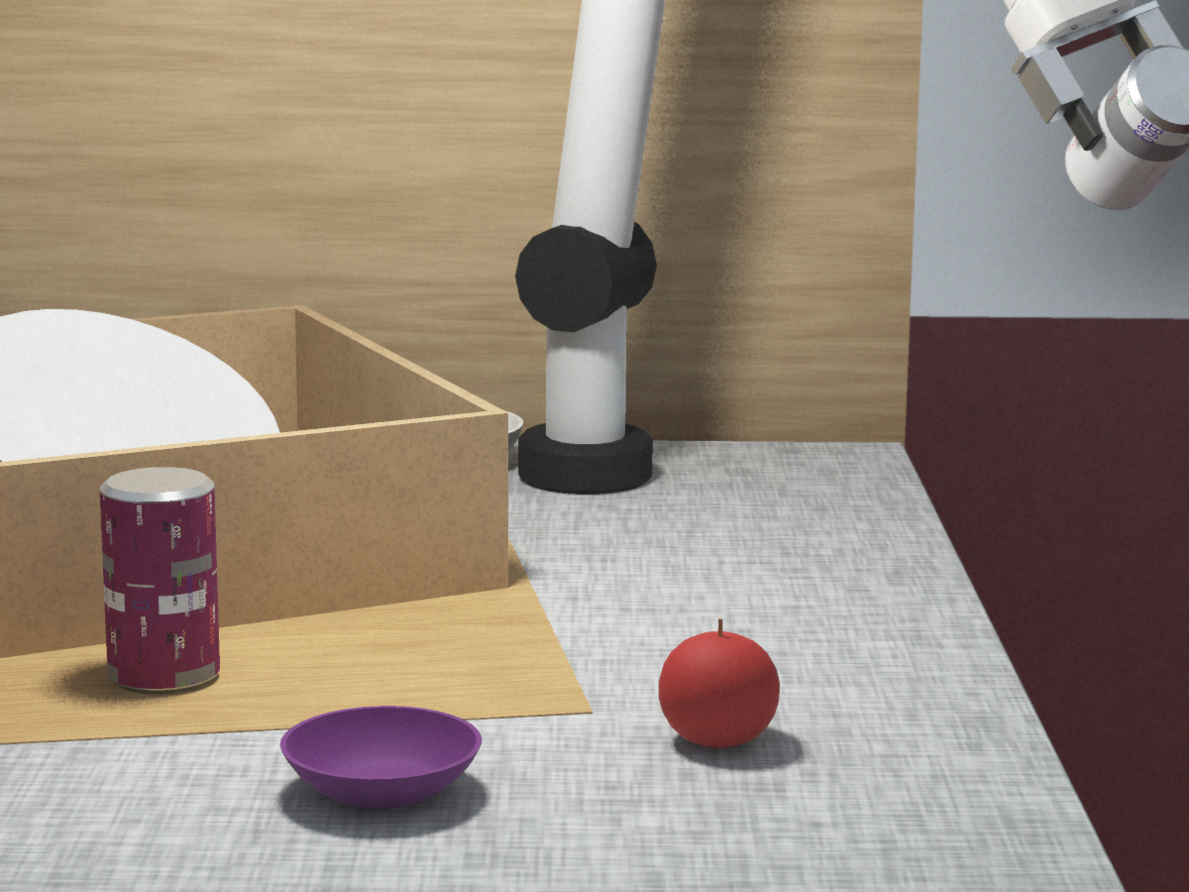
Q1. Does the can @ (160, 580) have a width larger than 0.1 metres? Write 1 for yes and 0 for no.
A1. 0

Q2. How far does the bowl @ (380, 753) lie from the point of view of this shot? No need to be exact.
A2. 1.3 metres

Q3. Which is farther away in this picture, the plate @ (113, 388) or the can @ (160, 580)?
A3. The plate

